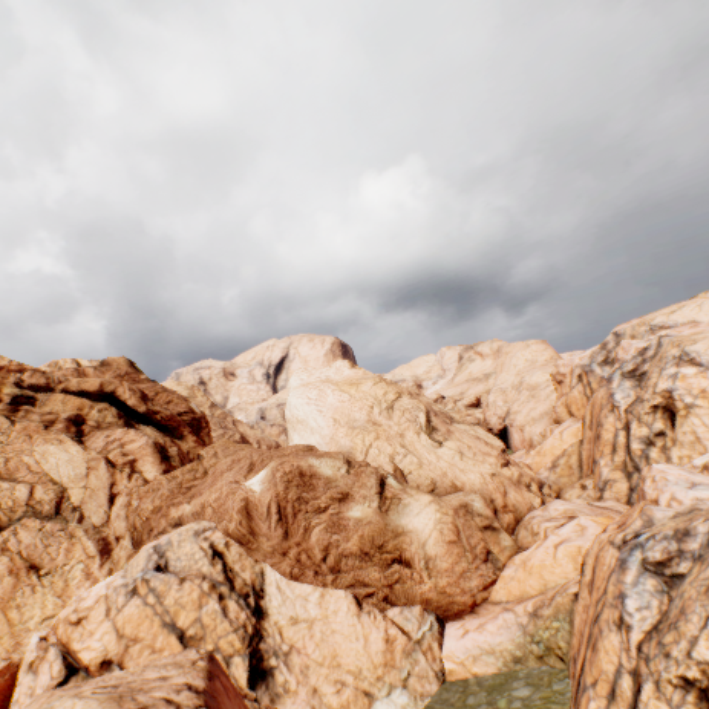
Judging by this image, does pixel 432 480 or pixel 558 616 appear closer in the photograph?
pixel 558 616

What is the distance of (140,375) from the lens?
52.9m

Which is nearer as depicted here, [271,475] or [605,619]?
[605,619]

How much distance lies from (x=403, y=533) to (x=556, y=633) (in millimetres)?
9773

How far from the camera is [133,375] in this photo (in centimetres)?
5212

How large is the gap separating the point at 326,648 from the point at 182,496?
14.6 meters

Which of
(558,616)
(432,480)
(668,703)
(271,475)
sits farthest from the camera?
(432,480)

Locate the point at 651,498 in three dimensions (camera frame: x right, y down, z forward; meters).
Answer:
(12.98, 6.45, 21.33)

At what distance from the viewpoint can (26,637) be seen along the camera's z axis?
2548 centimetres

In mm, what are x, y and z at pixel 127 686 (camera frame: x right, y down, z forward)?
(-3908, 5754, 7797)

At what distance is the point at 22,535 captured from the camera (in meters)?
28.8

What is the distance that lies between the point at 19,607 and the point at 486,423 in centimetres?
6543

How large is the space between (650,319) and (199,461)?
4721cm

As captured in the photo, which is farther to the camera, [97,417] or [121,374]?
[121,374]

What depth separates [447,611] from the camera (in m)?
28.6

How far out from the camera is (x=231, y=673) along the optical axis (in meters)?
22.8

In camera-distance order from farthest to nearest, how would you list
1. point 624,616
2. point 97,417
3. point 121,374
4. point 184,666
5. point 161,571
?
point 121,374 → point 97,417 → point 161,571 → point 624,616 → point 184,666

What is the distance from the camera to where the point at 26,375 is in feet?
130

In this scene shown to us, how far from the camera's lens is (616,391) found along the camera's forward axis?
41314mm

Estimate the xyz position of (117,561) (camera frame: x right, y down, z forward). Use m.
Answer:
(-15.37, 13.51, 30.04)

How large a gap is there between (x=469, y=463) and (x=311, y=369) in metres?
19.8

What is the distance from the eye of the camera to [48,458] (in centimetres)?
3342

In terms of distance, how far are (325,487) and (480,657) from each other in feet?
41.4
